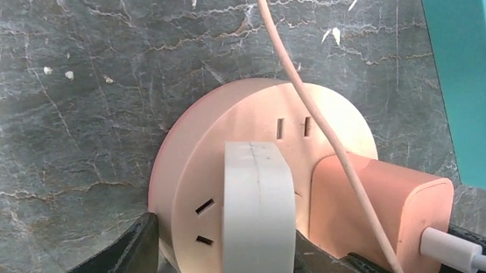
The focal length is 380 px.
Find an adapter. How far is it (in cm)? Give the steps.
Position in the image: (257, 243)
Edge pixels: (221, 262), (293, 262)
Size in pixels = 293 - 221 = 72 px
True size ≈ 1.7 cm
Depth = focal length * true size / size in pixels = 380 * 1.7 / 72 = 9.0 cm
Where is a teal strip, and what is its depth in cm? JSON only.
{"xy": [461, 94], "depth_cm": 21.9}
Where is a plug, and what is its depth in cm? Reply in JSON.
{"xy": [338, 211], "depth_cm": 14.1}
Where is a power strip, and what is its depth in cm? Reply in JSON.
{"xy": [465, 68], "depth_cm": 20.7}
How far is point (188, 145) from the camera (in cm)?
13.3
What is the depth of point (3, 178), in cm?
13.1
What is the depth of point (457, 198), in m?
0.26
